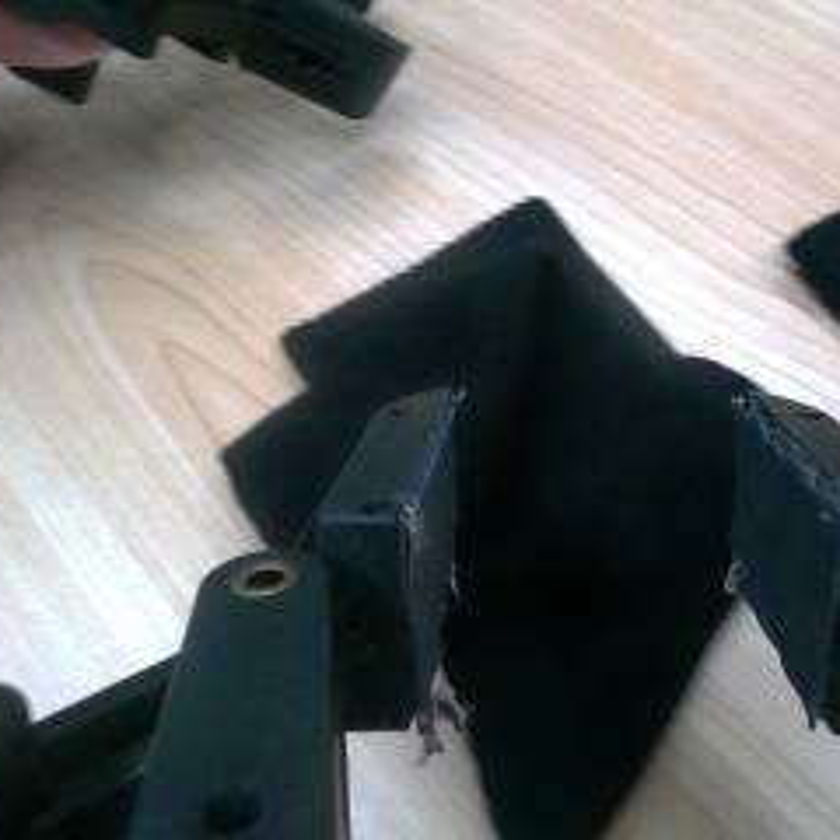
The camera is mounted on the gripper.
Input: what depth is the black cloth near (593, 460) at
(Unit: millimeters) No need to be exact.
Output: 161 millimetres.
